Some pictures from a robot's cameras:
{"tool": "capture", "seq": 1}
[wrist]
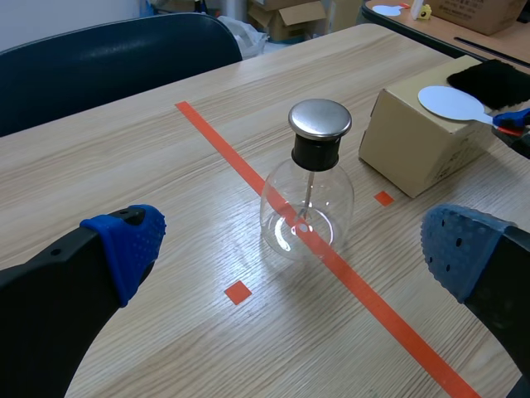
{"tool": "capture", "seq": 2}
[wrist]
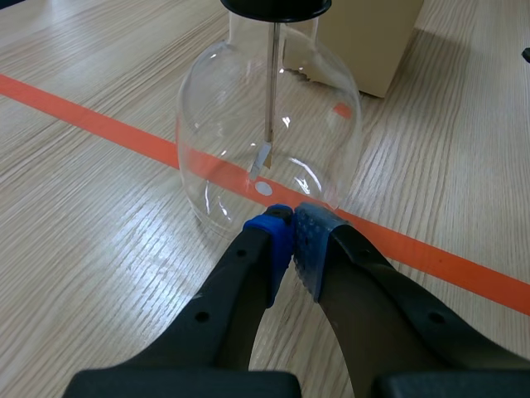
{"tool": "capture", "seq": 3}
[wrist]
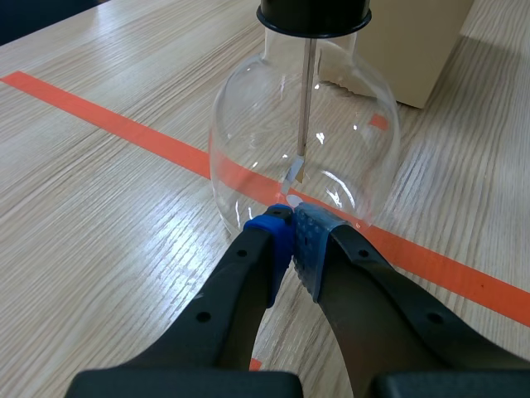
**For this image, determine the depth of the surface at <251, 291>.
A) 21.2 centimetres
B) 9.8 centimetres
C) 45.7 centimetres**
B

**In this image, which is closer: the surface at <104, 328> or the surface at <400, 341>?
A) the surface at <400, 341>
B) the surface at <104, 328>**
A

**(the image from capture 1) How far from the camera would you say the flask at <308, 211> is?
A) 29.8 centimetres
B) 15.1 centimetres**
A

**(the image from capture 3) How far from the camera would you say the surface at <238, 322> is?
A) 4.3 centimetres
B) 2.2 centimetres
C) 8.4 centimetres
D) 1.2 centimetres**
C

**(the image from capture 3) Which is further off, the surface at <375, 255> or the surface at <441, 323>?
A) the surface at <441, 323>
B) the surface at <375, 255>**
B

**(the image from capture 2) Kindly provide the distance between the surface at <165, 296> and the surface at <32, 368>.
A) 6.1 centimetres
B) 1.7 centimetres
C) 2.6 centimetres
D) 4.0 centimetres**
A

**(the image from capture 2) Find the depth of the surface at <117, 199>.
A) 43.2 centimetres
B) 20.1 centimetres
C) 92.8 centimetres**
B

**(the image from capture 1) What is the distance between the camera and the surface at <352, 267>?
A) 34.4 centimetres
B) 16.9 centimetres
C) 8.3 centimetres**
A

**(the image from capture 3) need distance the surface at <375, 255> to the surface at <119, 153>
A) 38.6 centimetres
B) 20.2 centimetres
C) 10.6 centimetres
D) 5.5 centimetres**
B

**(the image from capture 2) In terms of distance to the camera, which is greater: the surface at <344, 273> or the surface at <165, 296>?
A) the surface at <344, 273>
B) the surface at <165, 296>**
B

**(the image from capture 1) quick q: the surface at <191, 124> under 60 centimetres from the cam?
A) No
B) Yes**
B

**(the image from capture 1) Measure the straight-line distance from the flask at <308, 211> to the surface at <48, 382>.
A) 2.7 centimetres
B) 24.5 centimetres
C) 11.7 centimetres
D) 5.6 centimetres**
B

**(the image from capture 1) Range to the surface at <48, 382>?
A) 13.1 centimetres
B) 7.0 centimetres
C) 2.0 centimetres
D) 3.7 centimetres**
B

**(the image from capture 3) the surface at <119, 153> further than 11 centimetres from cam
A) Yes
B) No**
A

